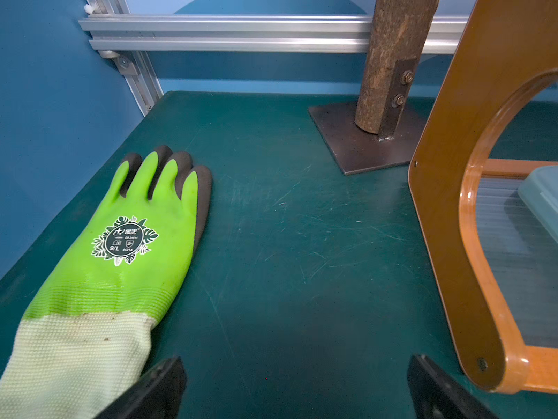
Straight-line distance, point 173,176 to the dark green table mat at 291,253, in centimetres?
Straight line: 13.9 cm.
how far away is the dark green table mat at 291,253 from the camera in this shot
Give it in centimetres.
The depth is 19.5 cm.
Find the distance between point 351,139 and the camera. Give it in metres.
About 0.283 m.
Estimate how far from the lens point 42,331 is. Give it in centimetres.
It's about 15.4 cm away.
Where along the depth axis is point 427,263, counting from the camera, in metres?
About 0.178 m.
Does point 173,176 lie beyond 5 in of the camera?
yes
